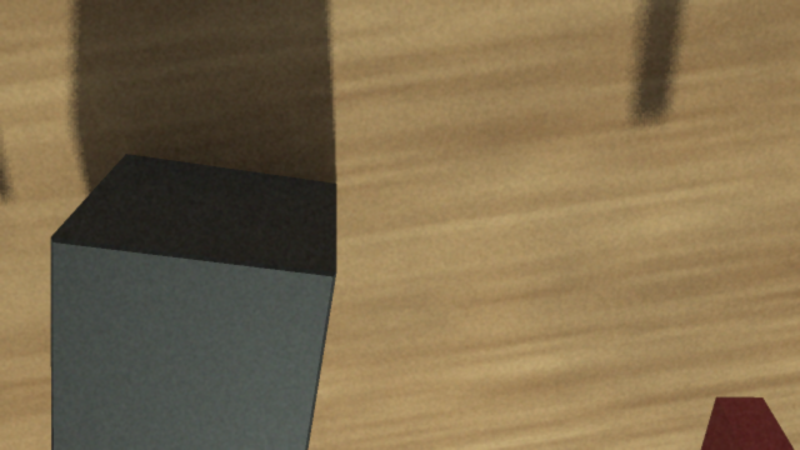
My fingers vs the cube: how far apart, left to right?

left 1.6 cm

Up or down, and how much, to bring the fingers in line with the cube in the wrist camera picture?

up 2.0 cm

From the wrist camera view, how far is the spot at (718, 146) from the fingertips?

approximately 7.9 cm

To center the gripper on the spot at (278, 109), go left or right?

left

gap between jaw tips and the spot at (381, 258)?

approximately 3.7 cm

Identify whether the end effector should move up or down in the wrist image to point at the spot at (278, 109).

up

